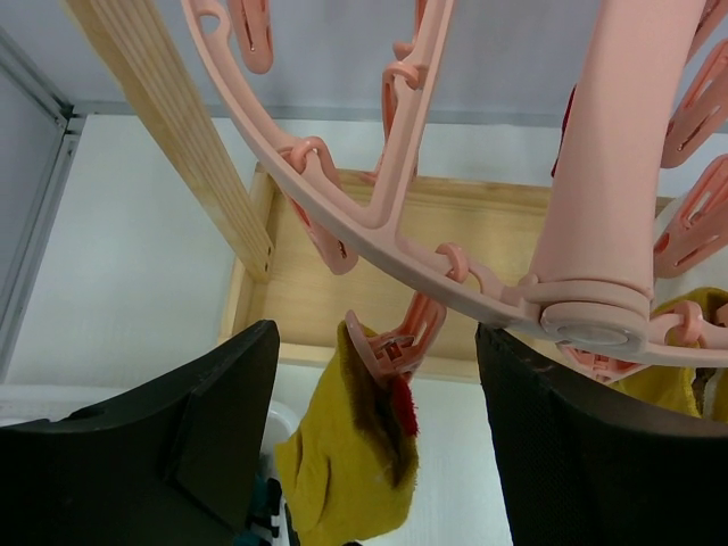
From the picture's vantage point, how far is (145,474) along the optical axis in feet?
0.227

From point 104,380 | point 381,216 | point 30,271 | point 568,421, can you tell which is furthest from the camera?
point 30,271

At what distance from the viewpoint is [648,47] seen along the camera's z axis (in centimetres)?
12.7

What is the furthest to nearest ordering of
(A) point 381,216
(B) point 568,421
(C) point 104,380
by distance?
(C) point 104,380, (A) point 381,216, (B) point 568,421

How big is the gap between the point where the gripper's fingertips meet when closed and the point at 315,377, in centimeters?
38.0

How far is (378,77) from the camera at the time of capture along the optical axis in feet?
1.967

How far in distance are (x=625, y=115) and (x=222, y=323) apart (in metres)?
0.438

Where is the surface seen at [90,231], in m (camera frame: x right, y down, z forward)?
(-0.365, -0.055, 0.575)

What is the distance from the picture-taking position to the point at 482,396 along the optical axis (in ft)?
1.648

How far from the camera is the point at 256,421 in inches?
4.93

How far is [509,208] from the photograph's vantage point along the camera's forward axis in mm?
568

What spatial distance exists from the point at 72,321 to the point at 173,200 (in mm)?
193

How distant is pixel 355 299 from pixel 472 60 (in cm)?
34.0

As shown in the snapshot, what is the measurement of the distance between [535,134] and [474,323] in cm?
29.6

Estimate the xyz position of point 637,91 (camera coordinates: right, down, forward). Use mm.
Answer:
(76, -52, 125)

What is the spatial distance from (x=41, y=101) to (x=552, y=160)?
73.2cm

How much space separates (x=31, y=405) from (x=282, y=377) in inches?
9.43

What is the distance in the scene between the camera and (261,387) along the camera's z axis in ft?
0.428

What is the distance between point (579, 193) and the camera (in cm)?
12.4

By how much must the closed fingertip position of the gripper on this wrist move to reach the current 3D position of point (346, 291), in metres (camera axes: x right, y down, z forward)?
(-0.030, 0.003, 0.393)

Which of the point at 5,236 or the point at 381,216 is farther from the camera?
the point at 5,236

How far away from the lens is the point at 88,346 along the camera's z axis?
52.3cm

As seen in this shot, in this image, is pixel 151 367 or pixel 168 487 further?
pixel 151 367

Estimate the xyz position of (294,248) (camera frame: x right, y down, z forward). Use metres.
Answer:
(-0.095, -0.032, 0.561)

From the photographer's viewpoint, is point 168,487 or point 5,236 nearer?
point 168,487

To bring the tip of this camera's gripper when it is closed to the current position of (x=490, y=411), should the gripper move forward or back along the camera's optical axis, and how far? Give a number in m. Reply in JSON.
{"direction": "back", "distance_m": 0.021}

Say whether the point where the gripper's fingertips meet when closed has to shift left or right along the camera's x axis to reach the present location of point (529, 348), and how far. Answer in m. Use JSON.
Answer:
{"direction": "right", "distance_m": 0.039}
